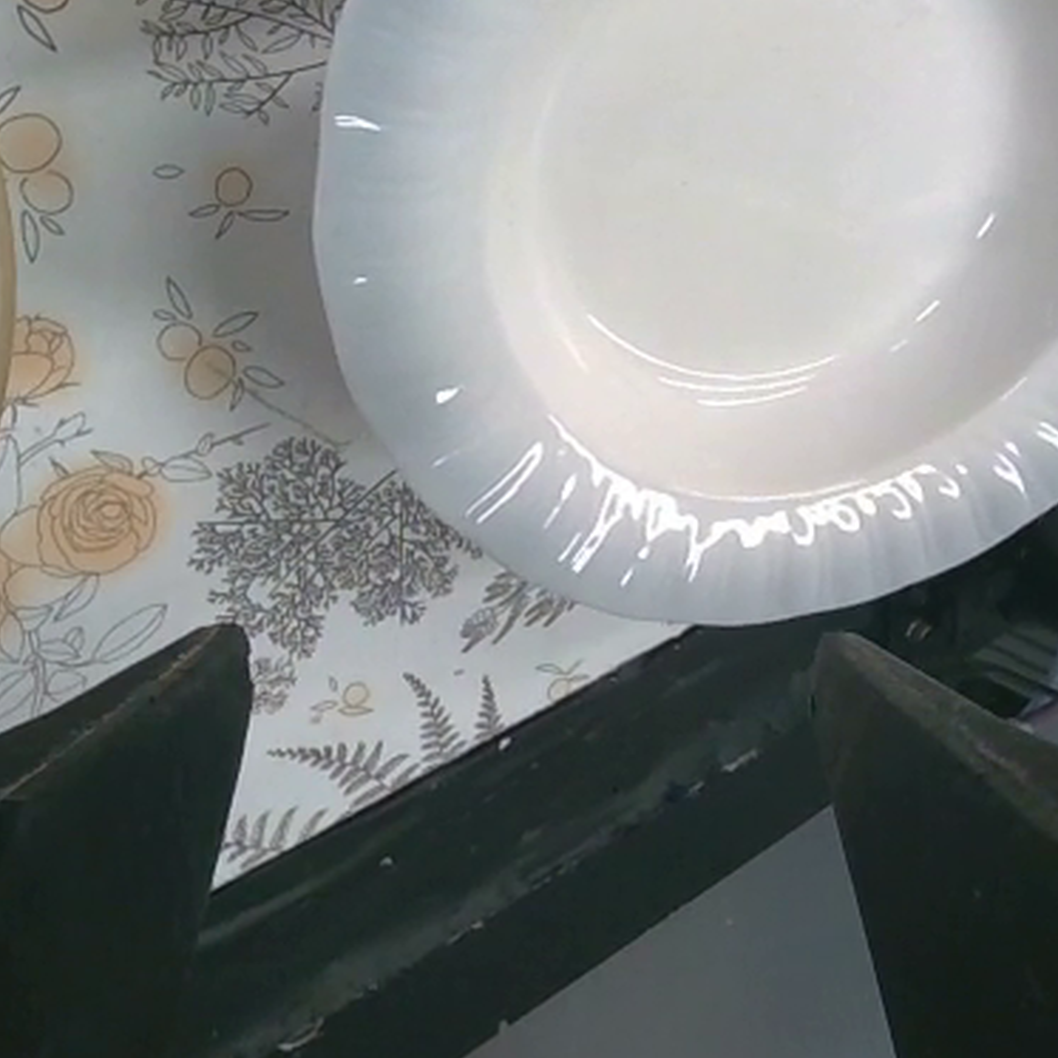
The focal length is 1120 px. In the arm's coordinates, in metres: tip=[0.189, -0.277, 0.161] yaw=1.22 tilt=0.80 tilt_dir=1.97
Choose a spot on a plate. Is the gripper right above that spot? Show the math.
Plate: pixel (747, 157)
Where the gripper would land: (164, 425)
Offset right in the image ≈ 0.081 m
Offset up in the image ≈ 0.061 m
Image right, in the arm's axes = (cos(yaw), sin(yaw)) = (cos(1.22), sin(1.22)) = (0.344, 0.939)
Image up, in the arm's axes = (-sin(yaw), cos(yaw)) = (-0.939, 0.344)
Move = offset right * image right + offset up * image up = 0.081 * (0.344, 0.939) + 0.061 * (-0.939, 0.344) = (-0.029, 0.097) m
Target = tip + move = (0.189, -0.277) + (-0.029, 0.097) = (0.160, -0.180) m
Distance to move = sqrt((-0.029)^2 + 0.097^2) = 0.101 m
Lined up (within 0.02 m)? 0.101 >= 0.02, so no
